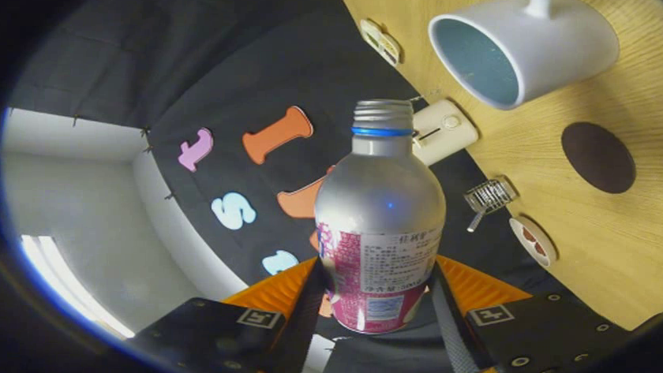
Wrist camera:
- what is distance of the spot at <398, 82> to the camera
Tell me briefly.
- Roughly 69.1 centimeters.
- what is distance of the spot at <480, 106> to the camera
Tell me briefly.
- Roughly 33.0 centimeters.
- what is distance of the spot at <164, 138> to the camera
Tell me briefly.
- Roughly 96.5 centimeters.
